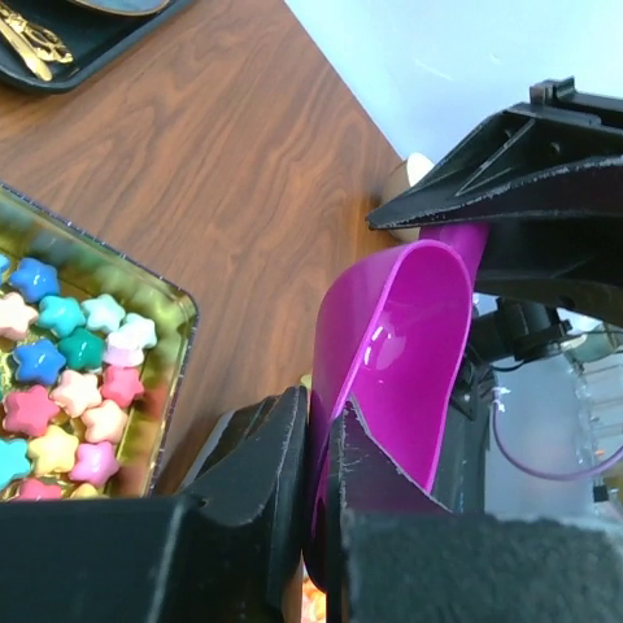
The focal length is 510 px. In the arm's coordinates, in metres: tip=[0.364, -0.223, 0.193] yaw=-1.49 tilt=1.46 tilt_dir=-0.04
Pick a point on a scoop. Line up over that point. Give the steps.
Scoop: at (395, 317)
Spot straight below the gripper: (73, 490)
Gap right in the image ≈ 0.039 m
Gap up in the image ≈ 0.046 m
Image right, in the arm's axes = (cos(yaw), sin(yaw)) = (cos(-1.49), sin(-1.49)) = (0.081, -0.997)
Image up, in the arm's axes = (-sin(yaw), cos(yaw)) = (0.997, 0.081)
Move = gap right · image right + gap up · image up = 0.039 · (0.081, -0.997) + 0.046 · (0.997, 0.081) = (0.049, -0.035) m
New position = tip + move = (0.364, -0.223) + (0.049, -0.035) = (0.413, -0.258) m
Length of the move = √(0.049² + (-0.035)²) = 0.060 m
Lined up to begin with (within 0.02 m)? 0.060 ≥ 0.02, so no
